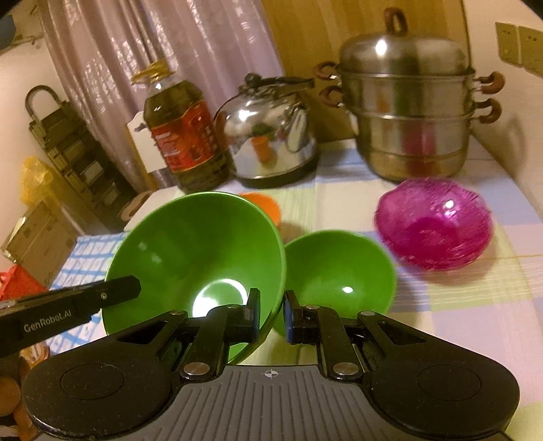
In the depth comparison of the checked tablecloth at (x=457, y=305) and the large green plastic bowl at (x=190, y=251), the closer one is the large green plastic bowl.
The image puts the surface at (x=206, y=336) at a depth of 2.9 in.
The scene depth at the smaller green bowl at (x=339, y=275) is 12.6 in.
The direct distance between the large green plastic bowl at (x=190, y=251) and the smaller green bowl at (x=339, y=275) works out to 7.8 in.
From the lens, the surface at (x=453, y=282) is about 11.1 in away.
In camera coordinates, the surface at (x=91, y=153) has a depth of 71.8 in.
The actual distance between the checked tablecloth at (x=457, y=305) and the surface at (x=453, y=282) is close to 1.5 in.
